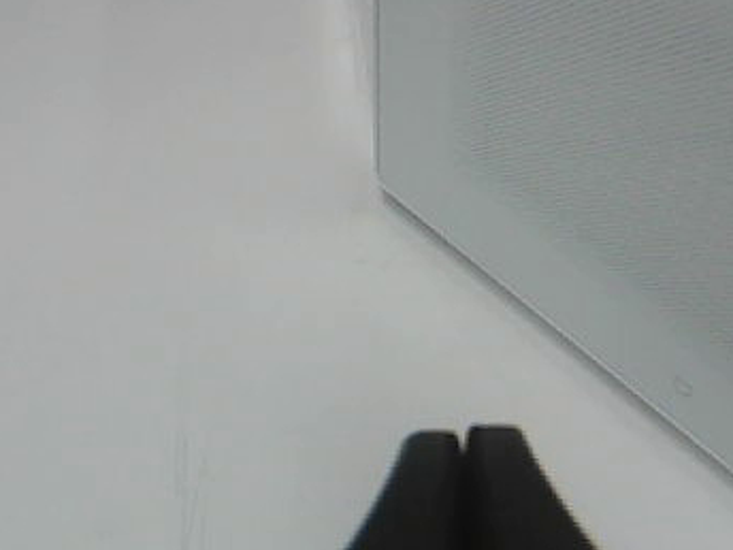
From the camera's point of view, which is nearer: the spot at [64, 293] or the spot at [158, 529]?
spot at [158, 529]
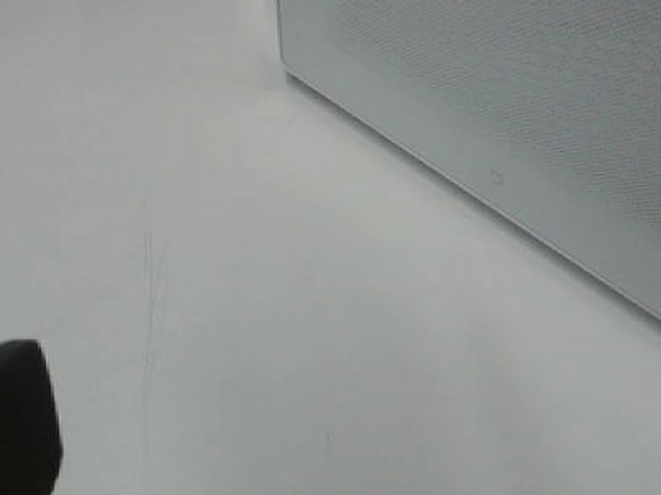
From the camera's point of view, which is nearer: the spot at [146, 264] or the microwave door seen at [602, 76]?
microwave door seen at [602, 76]
